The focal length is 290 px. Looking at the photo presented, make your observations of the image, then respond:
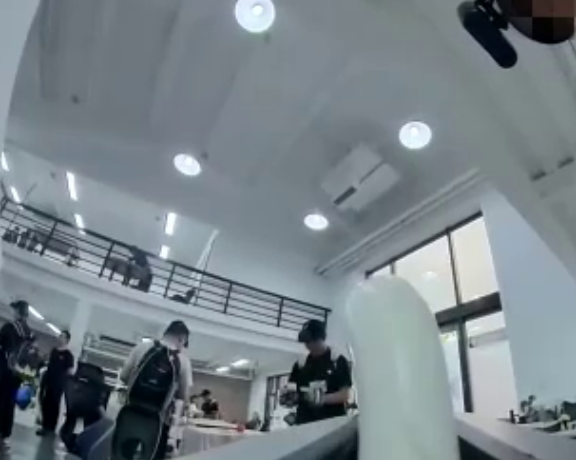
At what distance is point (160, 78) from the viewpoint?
16.457 feet

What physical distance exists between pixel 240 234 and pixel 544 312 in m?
6.77

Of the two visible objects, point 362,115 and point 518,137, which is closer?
point 518,137

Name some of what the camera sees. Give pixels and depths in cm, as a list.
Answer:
- ceiling [259,101]: 485.6 cm

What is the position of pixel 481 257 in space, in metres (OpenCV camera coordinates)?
(3.213, 0.393, 4.074)

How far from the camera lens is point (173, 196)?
703.8cm

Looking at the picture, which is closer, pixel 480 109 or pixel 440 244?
pixel 480 109

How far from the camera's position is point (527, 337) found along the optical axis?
263.0 centimetres

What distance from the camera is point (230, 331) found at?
5547 mm

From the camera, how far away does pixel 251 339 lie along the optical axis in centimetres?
565.8

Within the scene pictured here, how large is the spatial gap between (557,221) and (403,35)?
2012 millimetres

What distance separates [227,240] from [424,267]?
4796 mm

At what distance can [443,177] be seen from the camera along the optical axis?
192.14 inches

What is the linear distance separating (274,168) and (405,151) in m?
2.54

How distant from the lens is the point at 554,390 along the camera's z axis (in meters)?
2.04

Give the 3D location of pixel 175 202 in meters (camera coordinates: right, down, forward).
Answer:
(-2.648, -0.669, 7.159)

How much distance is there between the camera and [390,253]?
20.503 feet

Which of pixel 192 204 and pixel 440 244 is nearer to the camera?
pixel 440 244
